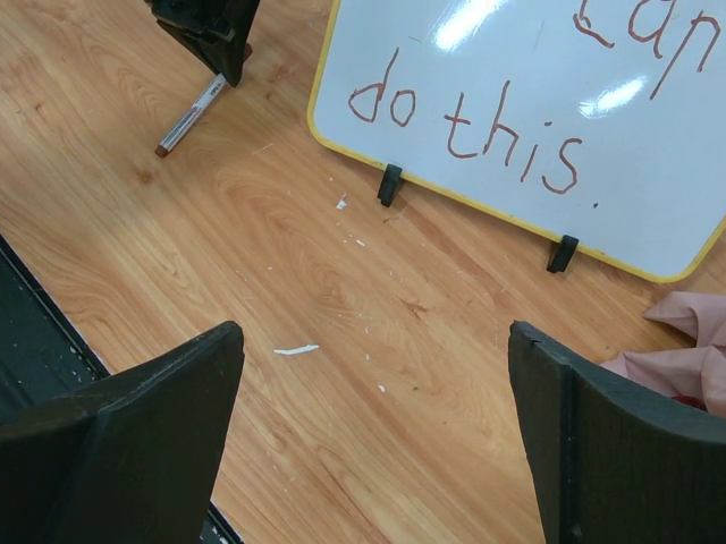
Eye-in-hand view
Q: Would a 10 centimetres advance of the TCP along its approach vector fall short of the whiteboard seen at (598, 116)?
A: Yep.
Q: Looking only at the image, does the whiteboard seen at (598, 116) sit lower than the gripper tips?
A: Nope.
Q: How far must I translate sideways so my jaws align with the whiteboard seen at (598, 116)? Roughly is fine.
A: Right: 16 centimetres.
